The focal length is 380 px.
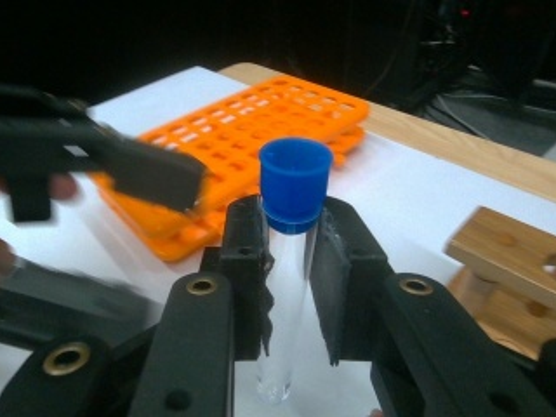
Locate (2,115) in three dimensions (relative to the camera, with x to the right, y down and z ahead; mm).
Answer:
(-109, -37, 140)

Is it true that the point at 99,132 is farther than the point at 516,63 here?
No

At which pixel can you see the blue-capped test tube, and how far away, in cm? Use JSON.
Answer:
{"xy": [289, 287], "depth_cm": 8.8}

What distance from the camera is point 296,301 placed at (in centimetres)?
9.2

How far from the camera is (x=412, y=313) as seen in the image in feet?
0.207

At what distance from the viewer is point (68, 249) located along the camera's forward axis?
0.298m

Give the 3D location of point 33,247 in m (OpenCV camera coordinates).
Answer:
(-0.205, 0.033, 0.300)

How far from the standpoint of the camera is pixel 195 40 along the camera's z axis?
4.456 feet

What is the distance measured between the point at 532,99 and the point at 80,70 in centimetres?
188.3

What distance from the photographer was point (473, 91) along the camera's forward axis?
6.209 feet

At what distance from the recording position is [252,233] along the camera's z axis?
7.8cm

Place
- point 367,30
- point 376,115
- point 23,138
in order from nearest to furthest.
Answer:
point 23,138
point 376,115
point 367,30

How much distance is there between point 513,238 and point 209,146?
0.232 m

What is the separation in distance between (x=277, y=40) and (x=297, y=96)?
4.143 feet

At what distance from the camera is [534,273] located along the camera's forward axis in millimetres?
162

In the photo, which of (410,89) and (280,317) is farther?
(410,89)

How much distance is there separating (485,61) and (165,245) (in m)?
1.947

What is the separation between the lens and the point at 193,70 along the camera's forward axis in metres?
0.586
